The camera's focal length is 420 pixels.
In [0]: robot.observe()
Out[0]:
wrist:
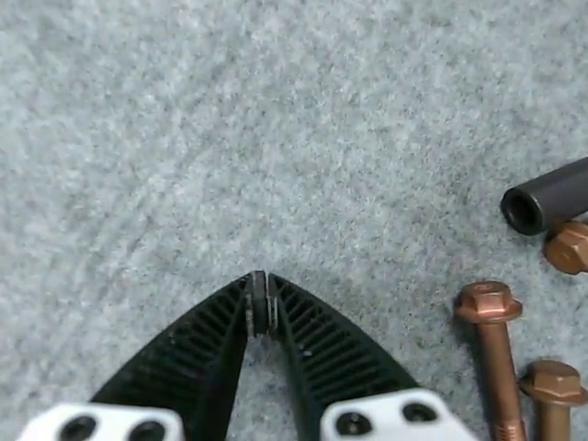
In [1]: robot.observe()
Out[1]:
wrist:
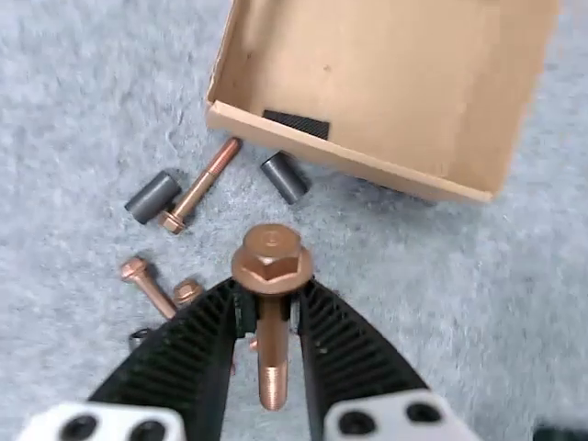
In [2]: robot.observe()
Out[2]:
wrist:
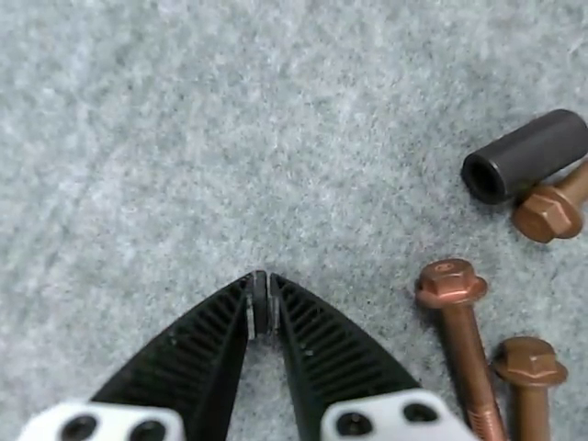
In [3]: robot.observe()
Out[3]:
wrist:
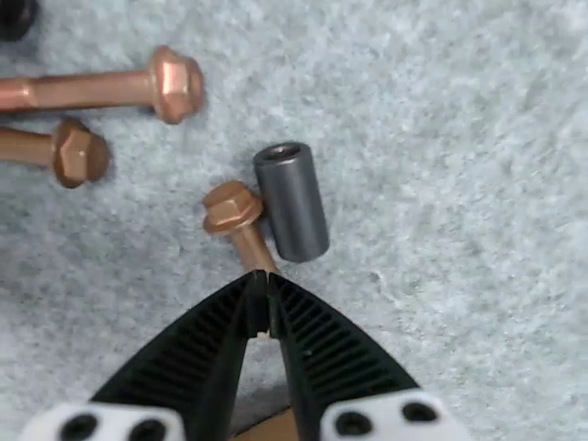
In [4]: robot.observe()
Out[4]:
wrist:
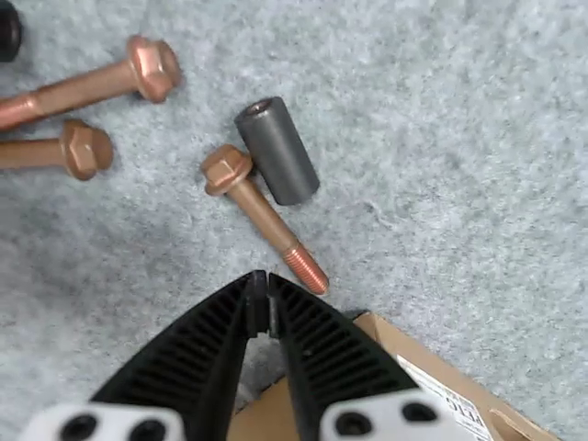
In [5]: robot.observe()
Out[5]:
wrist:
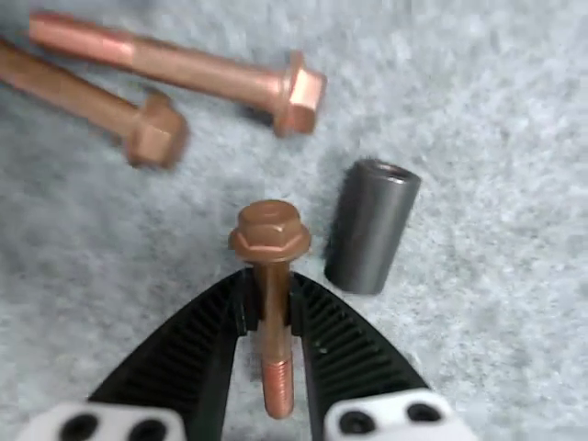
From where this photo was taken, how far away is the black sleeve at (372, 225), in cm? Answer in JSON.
{"estimate_cm": 11}
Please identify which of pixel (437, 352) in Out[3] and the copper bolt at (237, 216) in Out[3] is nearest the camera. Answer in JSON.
{"estimate": "copper bolt at (237, 216) in Out[3]"}
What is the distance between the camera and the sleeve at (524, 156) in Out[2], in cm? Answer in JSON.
{"estimate_cm": 12}
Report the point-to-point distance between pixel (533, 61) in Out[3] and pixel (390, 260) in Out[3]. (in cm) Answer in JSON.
{"estimate_cm": 8}
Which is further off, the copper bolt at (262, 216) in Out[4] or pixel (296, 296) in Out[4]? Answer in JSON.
{"estimate": "copper bolt at (262, 216) in Out[4]"}
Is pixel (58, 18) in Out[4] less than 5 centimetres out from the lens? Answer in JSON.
{"estimate": false}
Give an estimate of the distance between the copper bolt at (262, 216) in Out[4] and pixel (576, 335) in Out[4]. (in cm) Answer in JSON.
{"estimate_cm": 18}
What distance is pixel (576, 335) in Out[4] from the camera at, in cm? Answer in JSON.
{"estimate_cm": 21}
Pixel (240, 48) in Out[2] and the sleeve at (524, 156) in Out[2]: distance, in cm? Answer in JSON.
{"estimate_cm": 9}
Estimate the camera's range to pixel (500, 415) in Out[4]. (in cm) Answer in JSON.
{"estimate_cm": 21}
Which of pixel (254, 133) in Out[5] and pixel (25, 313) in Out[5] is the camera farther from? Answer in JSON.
{"estimate": "pixel (25, 313) in Out[5]"}
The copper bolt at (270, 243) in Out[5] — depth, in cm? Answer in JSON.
{"estimate_cm": 11}
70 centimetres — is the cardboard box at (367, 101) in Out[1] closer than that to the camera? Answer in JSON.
{"estimate": true}
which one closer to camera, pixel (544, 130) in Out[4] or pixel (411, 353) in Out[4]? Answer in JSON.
{"estimate": "pixel (544, 130) in Out[4]"}
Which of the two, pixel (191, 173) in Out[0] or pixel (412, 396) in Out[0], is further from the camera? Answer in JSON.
{"estimate": "pixel (191, 173) in Out[0]"}
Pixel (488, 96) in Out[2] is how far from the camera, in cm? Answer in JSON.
{"estimate_cm": 13}
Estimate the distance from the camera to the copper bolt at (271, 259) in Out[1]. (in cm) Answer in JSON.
{"estimate_cm": 11}
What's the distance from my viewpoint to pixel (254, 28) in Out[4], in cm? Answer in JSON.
{"estimate_cm": 14}
